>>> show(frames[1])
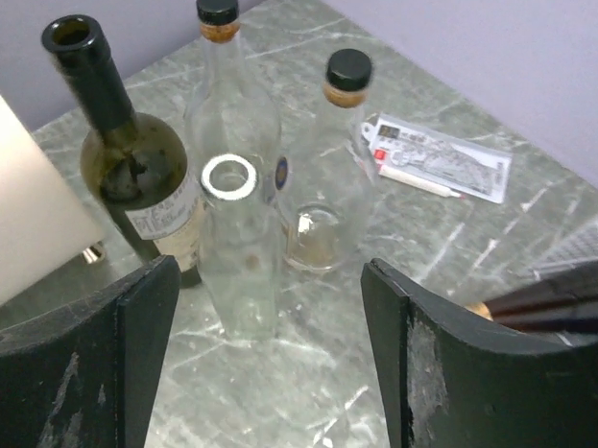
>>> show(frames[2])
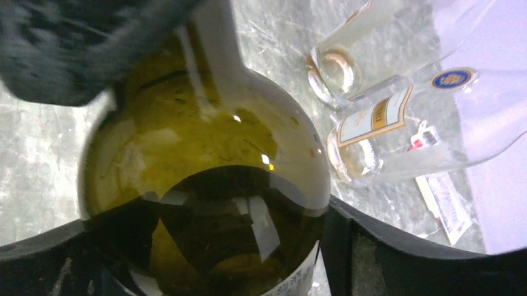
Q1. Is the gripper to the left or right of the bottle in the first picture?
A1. right

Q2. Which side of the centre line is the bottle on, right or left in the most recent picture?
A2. right

